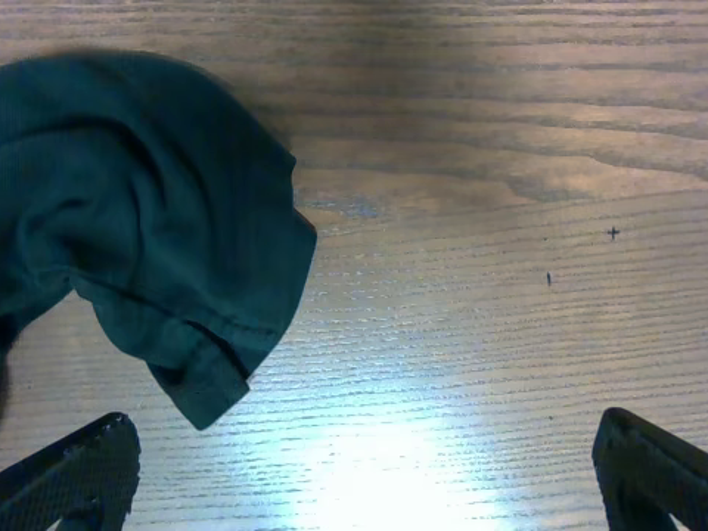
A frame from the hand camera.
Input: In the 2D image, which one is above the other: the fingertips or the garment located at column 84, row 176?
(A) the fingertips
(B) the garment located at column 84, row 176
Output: B
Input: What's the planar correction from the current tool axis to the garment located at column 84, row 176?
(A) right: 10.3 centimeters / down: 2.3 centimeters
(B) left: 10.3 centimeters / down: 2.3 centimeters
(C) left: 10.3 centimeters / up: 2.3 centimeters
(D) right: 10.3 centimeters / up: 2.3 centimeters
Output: C
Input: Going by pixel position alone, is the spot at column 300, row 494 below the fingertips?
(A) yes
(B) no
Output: A
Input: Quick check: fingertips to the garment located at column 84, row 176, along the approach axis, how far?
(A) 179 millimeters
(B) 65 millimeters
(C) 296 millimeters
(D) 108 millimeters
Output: D
